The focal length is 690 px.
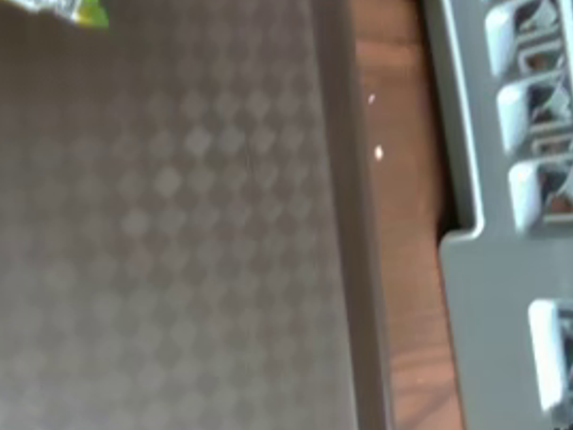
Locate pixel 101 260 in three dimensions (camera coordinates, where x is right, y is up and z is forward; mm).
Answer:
(-83, -20, 305)

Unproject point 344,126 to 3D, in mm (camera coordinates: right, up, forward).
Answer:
(29, 46, 362)

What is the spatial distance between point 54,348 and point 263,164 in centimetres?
13.3

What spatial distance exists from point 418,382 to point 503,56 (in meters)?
0.183

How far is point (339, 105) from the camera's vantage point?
0.363 meters

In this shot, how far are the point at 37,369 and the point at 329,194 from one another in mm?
169

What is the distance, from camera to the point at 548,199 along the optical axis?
353mm

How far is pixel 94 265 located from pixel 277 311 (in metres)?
0.096

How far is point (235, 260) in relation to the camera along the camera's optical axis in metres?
0.338

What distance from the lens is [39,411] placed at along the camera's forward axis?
0.288 meters

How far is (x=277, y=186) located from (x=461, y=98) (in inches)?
4.34

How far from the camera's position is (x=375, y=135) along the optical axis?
38.9 centimetres

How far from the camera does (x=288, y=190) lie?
0.355m

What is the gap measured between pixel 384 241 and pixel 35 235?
7.42 inches

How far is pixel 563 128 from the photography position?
1.107 ft

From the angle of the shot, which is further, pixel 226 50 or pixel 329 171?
pixel 329 171

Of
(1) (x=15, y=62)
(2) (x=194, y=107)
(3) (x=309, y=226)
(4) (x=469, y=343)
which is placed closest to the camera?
(1) (x=15, y=62)

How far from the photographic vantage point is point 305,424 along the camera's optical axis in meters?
0.353

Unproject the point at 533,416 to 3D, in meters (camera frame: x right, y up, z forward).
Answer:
(0.129, -0.105, 0.367)

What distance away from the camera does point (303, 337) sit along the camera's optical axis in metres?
0.355

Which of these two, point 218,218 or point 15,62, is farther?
point 218,218

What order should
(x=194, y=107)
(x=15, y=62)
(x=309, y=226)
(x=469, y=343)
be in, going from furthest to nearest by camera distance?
(x=469, y=343), (x=309, y=226), (x=194, y=107), (x=15, y=62)

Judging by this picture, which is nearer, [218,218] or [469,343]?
[218,218]
